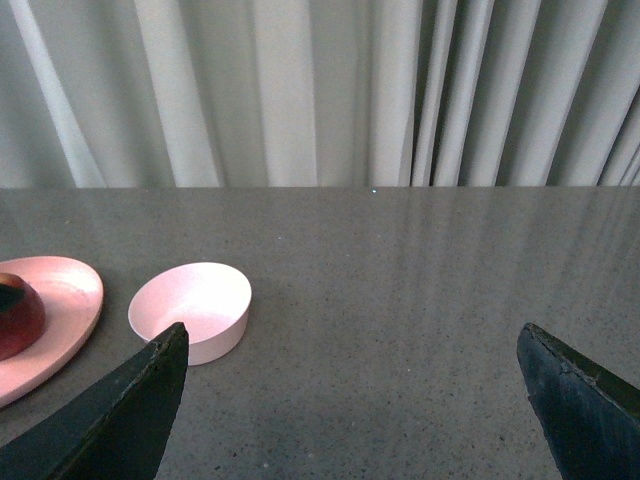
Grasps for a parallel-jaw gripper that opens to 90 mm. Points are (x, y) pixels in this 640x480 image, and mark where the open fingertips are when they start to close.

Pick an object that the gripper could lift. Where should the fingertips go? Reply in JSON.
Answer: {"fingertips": [[124, 324], [173, 318]]}

